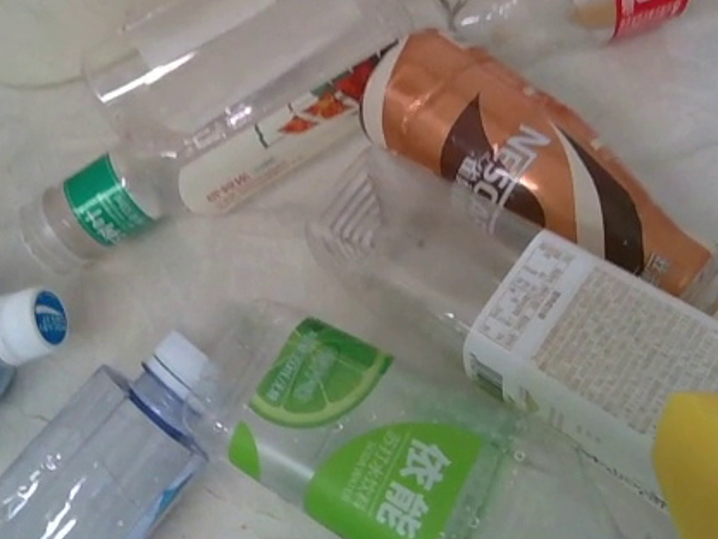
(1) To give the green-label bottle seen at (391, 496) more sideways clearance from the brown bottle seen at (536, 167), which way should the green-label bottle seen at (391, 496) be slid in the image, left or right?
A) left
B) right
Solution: A)
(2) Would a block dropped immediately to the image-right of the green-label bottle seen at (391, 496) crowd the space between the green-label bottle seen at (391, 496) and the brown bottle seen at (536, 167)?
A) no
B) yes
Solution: B)
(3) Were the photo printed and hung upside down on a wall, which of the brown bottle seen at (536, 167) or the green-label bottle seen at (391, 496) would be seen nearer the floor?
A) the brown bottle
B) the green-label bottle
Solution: A)
